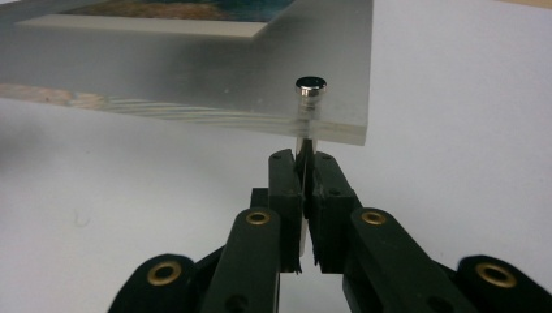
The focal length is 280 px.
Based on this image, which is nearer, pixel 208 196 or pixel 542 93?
pixel 208 196

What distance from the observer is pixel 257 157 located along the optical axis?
181 millimetres

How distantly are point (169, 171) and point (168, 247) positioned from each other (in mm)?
50

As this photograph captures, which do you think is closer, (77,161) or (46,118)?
(77,161)

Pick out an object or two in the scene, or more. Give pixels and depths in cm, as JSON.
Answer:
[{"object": "pin", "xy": [310, 88], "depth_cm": 8.6}]

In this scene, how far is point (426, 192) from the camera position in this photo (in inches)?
6.15

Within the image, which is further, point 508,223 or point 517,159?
point 517,159

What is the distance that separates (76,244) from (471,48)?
0.308 meters

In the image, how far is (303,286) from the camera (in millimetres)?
133

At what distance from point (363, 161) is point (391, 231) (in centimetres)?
11.2

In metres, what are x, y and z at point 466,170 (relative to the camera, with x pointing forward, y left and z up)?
(0.162, -0.110, -0.008)

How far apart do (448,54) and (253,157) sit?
0.583 feet

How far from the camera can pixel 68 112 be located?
226 millimetres

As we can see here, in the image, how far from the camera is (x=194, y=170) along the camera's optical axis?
0.589ft

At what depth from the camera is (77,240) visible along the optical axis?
0.158 meters

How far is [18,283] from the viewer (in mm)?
146

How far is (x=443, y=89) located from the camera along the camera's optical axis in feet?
0.663

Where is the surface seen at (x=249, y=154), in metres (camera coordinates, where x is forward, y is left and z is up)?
(0.183, 0.017, 0.001)
